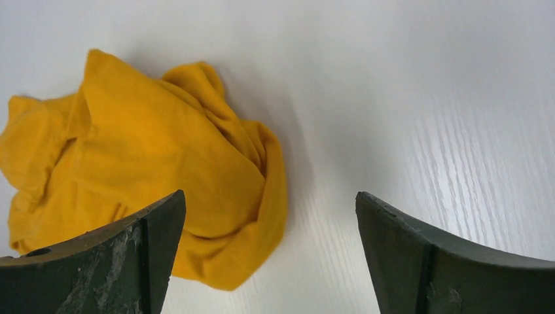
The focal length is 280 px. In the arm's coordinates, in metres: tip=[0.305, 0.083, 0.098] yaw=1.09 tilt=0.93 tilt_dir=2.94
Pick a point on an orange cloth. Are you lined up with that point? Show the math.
Orange cloth: at (141, 137)
Spot straight below the gripper: (308, 185)
Error right in the picture ≈ -0.122 m
Error up in the picture ≈ 0.038 m
Picture right, in the arm's axes = (cos(yaw), sin(yaw)) = (cos(1.09), sin(1.09)) = (0.462, 0.887)
Picture up, in the arm's axes = (-sin(yaw), cos(yaw)) = (-0.887, 0.462)
Move = error right · picture right + error up · picture up = -0.122 · (0.462, 0.887) + 0.038 · (-0.887, 0.462) = (-0.090, -0.091) m
Goal = tip + move = (0.305, 0.083) + (-0.090, -0.091) = (0.215, -0.008) m
Distance to move = √((-0.090)² + (-0.091)²) = 0.128 m
Lined up (within 0.02 m)? 0.128 ≥ 0.02, so no
